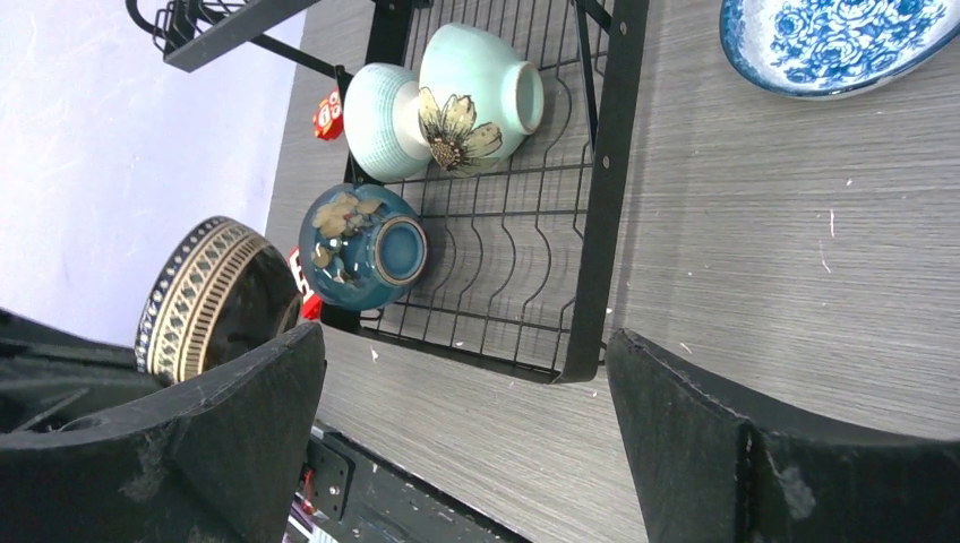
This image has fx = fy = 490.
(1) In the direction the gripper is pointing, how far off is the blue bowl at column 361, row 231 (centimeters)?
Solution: About 21.0 centimetres.
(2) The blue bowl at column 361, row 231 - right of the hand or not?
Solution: nope
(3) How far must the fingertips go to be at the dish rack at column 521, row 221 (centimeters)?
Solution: I'd put it at 29.9 centimetres.
